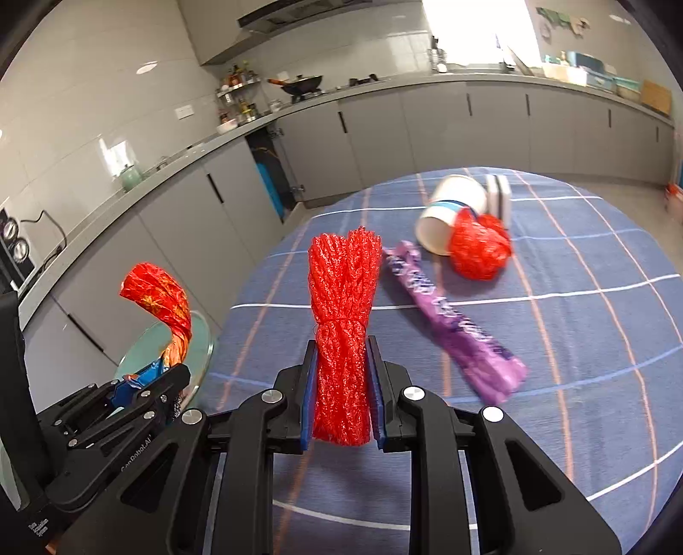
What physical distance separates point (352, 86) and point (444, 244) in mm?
1623

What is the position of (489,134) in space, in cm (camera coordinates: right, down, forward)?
(97.3, -93.8, 129.2)

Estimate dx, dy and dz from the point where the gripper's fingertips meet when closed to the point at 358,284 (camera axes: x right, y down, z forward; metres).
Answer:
(0.009, -0.035, 0.001)

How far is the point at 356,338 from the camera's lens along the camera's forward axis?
0.373 feet

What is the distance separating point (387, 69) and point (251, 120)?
1175 mm

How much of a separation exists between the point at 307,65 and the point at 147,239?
74.42 inches

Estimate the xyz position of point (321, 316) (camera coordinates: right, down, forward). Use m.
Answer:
(-0.008, 0.017, 0.123)

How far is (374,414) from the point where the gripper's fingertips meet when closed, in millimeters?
55

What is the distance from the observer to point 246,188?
1233mm

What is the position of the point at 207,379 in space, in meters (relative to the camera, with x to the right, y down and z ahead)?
(-0.126, 0.096, 0.221)

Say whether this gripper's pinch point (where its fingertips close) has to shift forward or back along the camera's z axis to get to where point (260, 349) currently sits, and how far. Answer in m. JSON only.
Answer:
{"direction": "forward", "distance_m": 0.107}

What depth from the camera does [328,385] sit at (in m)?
0.102

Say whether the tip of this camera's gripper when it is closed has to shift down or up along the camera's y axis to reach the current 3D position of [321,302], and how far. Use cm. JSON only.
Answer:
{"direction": "up", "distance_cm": 2.6}

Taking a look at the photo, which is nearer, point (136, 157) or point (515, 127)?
point (136, 157)

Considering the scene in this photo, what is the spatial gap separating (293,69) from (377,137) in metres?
1.043

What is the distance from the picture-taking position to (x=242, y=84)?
5.307ft

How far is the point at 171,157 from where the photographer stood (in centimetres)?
128.5

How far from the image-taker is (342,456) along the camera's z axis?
14.7 cm

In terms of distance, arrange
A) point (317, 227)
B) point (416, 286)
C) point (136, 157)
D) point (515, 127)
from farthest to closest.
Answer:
point (515, 127) > point (136, 157) > point (317, 227) > point (416, 286)

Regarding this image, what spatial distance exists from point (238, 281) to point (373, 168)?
1.147 meters

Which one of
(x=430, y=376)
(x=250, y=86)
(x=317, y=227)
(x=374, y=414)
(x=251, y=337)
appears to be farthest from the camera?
(x=250, y=86)

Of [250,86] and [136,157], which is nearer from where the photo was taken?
[136,157]

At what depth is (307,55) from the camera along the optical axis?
5.044ft

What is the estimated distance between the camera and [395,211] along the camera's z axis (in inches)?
14.43

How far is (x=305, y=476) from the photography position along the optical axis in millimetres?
139

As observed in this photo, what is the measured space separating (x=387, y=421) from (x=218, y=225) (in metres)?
1.145

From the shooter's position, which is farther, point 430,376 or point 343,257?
point 430,376
